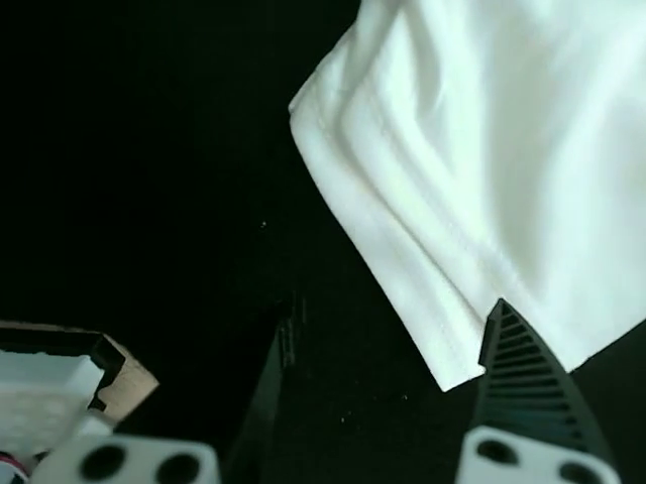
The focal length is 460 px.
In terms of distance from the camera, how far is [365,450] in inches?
7.79

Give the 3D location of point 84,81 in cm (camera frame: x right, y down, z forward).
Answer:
(-6.7, -4.4, 13.2)

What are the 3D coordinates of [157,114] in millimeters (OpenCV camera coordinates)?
(-47, -36, 136)

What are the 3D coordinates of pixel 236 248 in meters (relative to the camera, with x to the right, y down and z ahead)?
(-0.027, 0.005, 0.155)

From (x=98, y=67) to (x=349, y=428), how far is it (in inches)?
6.31

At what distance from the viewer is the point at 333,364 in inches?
6.88

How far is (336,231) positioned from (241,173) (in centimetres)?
3.6

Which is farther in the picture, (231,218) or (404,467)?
(404,467)

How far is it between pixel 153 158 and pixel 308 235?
0.054m

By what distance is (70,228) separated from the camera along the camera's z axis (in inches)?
6.04

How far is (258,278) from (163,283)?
3.4 cm

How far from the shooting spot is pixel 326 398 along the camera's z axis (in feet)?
0.602

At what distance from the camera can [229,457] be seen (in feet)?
0.254

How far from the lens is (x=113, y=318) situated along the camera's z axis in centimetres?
17.3

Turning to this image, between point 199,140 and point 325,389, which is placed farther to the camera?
point 325,389

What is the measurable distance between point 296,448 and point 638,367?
13.7cm

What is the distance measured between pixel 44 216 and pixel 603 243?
18.0 cm

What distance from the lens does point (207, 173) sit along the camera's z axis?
14.4cm

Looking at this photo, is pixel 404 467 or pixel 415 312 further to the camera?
pixel 404 467

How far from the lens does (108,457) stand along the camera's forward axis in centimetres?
7.3

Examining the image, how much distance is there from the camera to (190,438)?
3.16 inches
